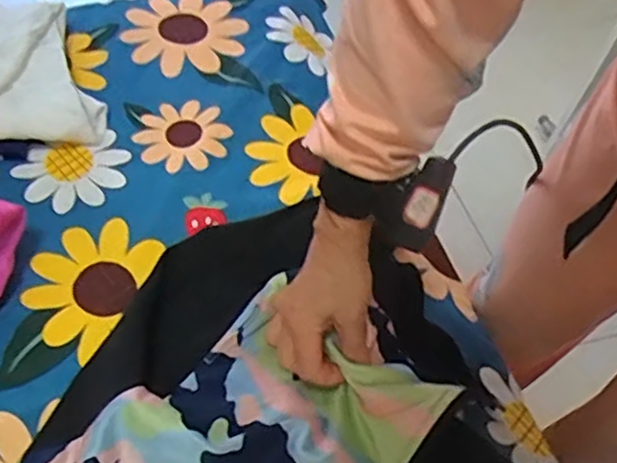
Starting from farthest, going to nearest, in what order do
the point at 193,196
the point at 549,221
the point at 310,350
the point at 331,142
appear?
1. the point at 193,196
2. the point at 549,221
3. the point at 310,350
4. the point at 331,142

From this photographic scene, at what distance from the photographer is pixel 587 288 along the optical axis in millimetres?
650

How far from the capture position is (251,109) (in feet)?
2.542

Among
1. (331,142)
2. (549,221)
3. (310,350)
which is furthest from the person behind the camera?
(549,221)

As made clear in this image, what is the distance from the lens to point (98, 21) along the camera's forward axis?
0.849 metres

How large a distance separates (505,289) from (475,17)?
348 mm

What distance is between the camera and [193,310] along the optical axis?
583 mm

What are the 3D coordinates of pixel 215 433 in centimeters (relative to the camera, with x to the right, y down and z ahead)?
(-7.7, 16.5, 52.5)

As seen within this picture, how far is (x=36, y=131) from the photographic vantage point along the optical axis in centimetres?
69.7

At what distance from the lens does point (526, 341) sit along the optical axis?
0.752 m

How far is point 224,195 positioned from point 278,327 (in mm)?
177

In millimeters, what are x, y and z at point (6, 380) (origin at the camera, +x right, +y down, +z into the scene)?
(-272, 134, 553)

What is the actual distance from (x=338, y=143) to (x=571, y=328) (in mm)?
406

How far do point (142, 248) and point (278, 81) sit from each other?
0.287 meters

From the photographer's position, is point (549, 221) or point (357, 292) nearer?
point (357, 292)

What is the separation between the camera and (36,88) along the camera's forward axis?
27.85 inches

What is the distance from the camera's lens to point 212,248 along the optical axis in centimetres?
62.1

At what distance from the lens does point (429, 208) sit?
1.628ft

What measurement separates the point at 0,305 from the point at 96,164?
7.62 inches

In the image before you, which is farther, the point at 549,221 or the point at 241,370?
the point at 549,221

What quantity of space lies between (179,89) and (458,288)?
1.309ft

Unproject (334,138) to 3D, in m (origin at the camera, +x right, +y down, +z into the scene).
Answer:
(0.016, -0.065, 0.470)
